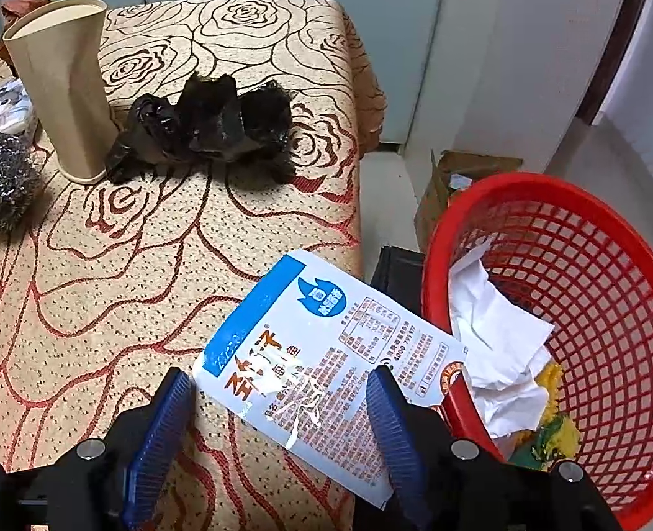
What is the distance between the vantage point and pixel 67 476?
0.188 feet

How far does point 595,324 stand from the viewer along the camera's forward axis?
24.1cm

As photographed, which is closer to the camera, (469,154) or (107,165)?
(107,165)

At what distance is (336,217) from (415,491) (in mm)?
116

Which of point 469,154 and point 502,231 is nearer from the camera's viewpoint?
point 502,231

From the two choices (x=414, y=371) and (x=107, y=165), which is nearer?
(x=414, y=371)

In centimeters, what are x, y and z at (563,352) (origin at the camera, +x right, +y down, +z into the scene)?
(20.3, 6.9, 27.4)

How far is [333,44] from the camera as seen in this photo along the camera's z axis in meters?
0.271

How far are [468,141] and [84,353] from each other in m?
0.927

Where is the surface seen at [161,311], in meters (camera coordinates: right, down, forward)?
(-0.061, 0.017, 0.131)

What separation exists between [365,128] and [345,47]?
256 millimetres

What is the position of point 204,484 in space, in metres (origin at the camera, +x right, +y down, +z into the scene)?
(-0.036, 0.068, 0.099)

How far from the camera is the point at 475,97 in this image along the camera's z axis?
75.5cm

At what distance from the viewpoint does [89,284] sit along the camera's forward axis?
0.441 feet

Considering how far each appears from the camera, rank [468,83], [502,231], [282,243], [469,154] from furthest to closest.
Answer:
1. [469,154]
2. [468,83]
3. [502,231]
4. [282,243]

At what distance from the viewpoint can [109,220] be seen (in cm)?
15.3

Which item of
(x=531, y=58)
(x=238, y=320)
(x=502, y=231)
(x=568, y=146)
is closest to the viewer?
(x=238, y=320)

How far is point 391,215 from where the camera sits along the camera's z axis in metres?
1.090

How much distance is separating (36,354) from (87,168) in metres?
0.095

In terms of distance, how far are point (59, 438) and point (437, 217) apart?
2.873 ft

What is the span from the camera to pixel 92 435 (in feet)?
0.333

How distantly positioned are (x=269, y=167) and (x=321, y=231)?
4.1 cm

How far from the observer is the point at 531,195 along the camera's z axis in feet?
0.693
